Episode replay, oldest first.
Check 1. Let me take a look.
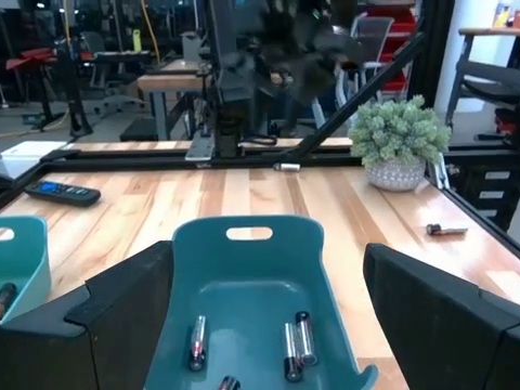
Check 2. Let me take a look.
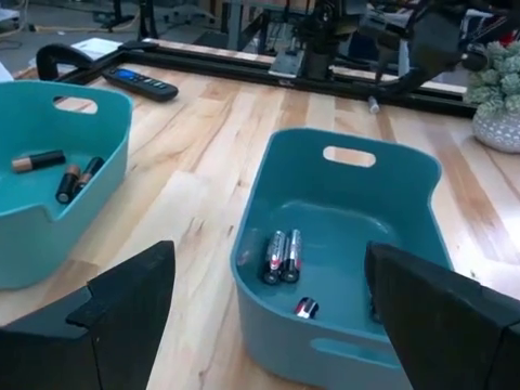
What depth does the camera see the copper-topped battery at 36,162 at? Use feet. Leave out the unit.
1.1
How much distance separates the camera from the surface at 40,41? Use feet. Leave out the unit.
11.2
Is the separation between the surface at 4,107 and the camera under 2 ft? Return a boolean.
True
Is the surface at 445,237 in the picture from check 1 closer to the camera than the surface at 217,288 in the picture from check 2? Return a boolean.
False
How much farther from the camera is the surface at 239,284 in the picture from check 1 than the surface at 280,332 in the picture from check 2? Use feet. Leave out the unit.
0.7
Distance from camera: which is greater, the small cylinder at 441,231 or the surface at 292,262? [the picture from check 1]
small cylinder at 441,231
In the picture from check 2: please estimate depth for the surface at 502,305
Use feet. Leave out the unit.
0.2
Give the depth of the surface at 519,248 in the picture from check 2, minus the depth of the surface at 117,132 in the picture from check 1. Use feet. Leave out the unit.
-10.7
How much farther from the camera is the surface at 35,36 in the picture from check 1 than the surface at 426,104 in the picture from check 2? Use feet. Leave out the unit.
10.9
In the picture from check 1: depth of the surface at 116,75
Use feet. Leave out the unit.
14.6
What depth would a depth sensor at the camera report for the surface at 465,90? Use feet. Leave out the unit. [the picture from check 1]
10.8
